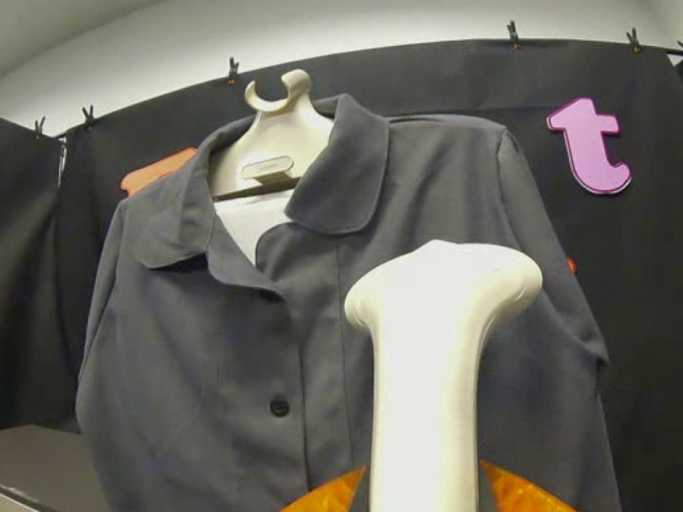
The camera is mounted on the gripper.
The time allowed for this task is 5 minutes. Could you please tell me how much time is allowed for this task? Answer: The time allowed is 5 minutes.
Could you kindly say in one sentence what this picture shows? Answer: The picture shows a dark grey button-up shirt on a hanger against a black curtain, with a white T-shaped object in front of it.
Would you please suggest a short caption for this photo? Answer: Grey shirt hanging before a black curtain
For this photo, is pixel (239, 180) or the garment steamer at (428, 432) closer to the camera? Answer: The garment steamer at (428, 432)
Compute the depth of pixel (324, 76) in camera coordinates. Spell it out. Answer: Forty-three inches
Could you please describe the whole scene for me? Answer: A dark grey collared button-up garment hangs on a cream-coloured hanger in front of a black curtain. In the foreground, orange gripper fingers are at the bottom edge around a smooth white T-shaped object. A pink letter t is on the curtain to the right, and a pale wall shows above it.
